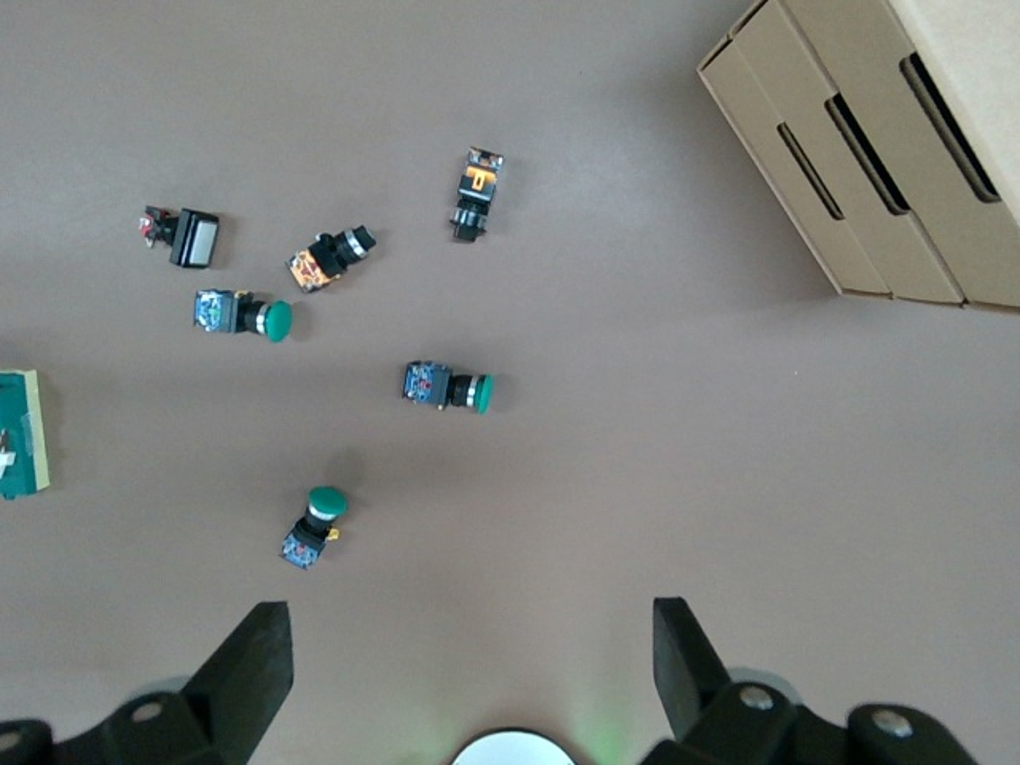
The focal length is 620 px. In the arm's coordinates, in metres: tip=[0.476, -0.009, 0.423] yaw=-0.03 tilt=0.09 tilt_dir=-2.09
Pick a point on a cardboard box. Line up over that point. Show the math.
Cardboard box: at (848, 123)
Going straight down, the gripper lands at: (516, 360)
Offset right in the picture ≈ 0.216 m
Offset up in the picture ≈ 0.177 m
Picture right, in the arm's axes = (cos(yaw), sin(yaw)) = (cos(-0.03), sin(-0.03)) = (1.000, -0.030)
Picture up, in the arm's axes = (-sin(yaw), cos(yaw)) = (0.030, 1.000)
Move = offset right × picture right + offset up × picture up = 0.216 × (1.000, -0.030) + 0.177 × (0.030, 1.000) = (0.221, 0.171) m
New position = tip + move = (0.476, -0.009) + (0.221, 0.171) = (0.697, 0.162) m
Distance to move = √(0.221² + 0.171²) = 0.279 m
Already lined up (within 0.02 m)? 0.279 ≥ 0.02, so no
